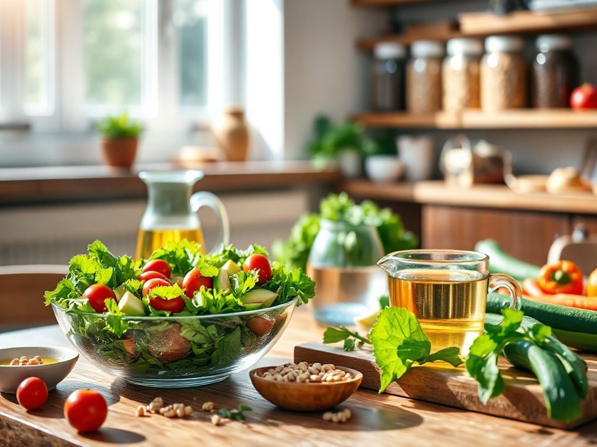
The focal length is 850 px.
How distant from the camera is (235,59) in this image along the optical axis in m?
3.52

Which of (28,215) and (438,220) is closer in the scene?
(28,215)

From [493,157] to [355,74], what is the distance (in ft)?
2.84

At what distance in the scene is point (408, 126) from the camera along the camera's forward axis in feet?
12.5

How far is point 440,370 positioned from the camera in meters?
0.98

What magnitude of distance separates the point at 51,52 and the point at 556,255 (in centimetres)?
186

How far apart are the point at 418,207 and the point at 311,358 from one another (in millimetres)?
2504

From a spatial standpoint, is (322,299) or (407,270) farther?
(322,299)

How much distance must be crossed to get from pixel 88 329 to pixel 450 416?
0.41 metres

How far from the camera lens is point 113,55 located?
123 inches

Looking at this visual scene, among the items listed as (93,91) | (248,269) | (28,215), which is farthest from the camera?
(93,91)

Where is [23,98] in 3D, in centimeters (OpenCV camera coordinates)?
(-94, -43, 289)

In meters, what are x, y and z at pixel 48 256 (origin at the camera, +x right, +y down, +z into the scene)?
(-0.79, 0.11, 2.68)

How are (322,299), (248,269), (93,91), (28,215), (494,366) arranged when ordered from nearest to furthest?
(494,366), (248,269), (322,299), (28,215), (93,91)

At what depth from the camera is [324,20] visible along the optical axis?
3556 millimetres

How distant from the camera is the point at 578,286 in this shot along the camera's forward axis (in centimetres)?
136

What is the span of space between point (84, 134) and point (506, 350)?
2407 millimetres

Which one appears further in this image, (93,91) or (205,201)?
(93,91)

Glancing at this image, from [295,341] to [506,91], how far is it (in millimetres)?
2123

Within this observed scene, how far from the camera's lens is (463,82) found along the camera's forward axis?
10.7 ft

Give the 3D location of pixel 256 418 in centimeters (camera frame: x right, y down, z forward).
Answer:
(-4, 21, 90)

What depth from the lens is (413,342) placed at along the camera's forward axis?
96cm

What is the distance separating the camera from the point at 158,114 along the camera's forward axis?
130 inches
